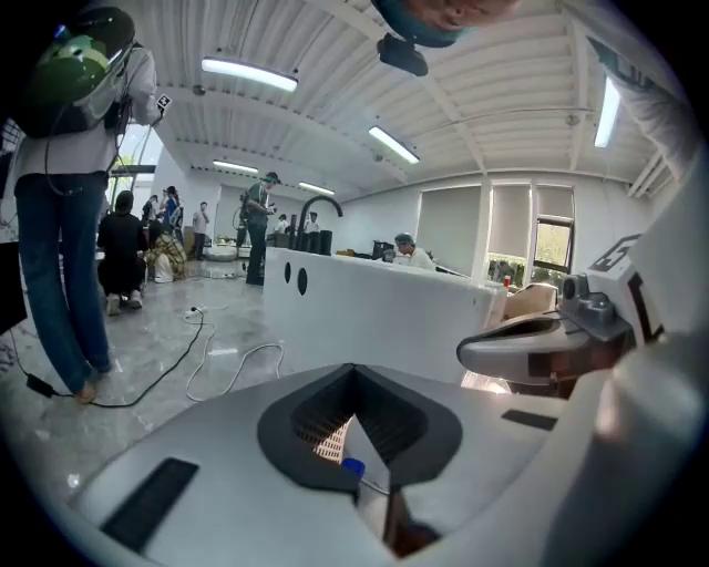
(1) Report the depth value at the spot at pixel (x=378, y=325). Roughly is fine. Spell it out.
Solution: Thirty-three centimetres.
(2) what is distance of the tub wall at (x=377, y=316) to the camera
Roughly is fine. Spell it out.
Solution: Thirty-three centimetres.
(3) What distance separates the spot at pixel (x=472, y=217) from the camera? Roughly is fine. Spell it out.
Solution: Two hundred ninety-four centimetres.
(4) Answer this for the image: the spot at pixel (x=345, y=137) closer to the camera than the spot at pixel (x=299, y=337)?
Solution: No.
